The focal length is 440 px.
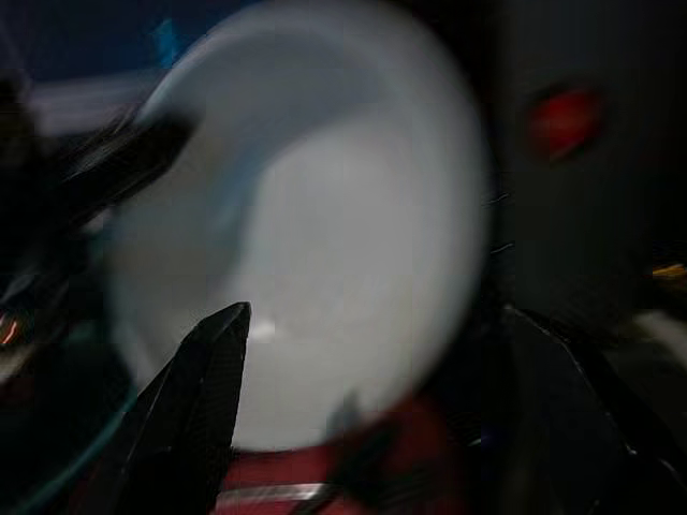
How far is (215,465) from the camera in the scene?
0.261 ft

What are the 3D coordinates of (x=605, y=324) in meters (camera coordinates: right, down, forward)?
(0.211, 0.057, 0.345)

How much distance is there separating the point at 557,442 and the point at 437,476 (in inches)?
6.50

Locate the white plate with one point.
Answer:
(323, 247)

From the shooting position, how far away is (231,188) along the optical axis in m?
0.213

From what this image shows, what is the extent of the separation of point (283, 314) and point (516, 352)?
131mm

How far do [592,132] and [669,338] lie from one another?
6.66 inches

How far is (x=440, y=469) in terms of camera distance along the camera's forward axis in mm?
226

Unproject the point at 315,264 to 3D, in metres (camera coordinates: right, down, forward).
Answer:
(-0.012, 0.005, 0.202)

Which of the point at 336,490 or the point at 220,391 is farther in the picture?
the point at 336,490

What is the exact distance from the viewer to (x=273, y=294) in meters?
0.213

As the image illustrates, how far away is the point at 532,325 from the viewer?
0.096m

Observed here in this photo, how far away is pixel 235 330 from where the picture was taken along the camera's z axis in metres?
0.100

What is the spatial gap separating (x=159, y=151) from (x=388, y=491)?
0.651ft

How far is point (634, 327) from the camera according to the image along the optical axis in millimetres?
340

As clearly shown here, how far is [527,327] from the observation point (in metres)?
0.097

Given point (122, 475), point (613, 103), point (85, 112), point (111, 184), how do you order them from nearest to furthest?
point (122, 475), point (111, 184), point (613, 103), point (85, 112)

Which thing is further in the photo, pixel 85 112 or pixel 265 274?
pixel 85 112
